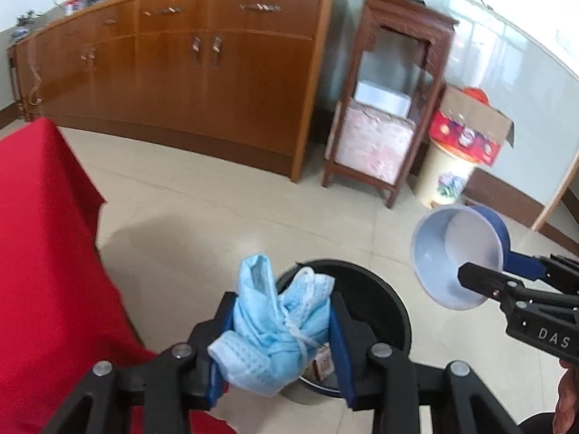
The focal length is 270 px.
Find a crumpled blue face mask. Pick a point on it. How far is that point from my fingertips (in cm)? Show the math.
Where the fingertips would meet: pixel (279, 301), depth ≈ 13.1 cm
Crumpled blue face mask: pixel (279, 319), depth ≈ 10.1 cm
Forward = object depth - fingertip depth = 10.1 - 13.1 = -3.0 cm
Right of the fingertips ≈ 0.0 cm
Down from the fingertips ≈ 0.0 cm
Straight-line distance = √(forward² + right² + down²) = √((-3.0)² + 0.0² + 0.0²) = 3.0 cm
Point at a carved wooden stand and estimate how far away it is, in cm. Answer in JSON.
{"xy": [435, 43], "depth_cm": 57.6}
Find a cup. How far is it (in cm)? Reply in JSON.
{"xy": [456, 257], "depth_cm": 18.4}
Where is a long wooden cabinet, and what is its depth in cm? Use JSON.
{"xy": [182, 63], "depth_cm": 85.1}
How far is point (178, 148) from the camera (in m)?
1.143
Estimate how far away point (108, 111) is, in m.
1.103
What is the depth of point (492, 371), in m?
0.541
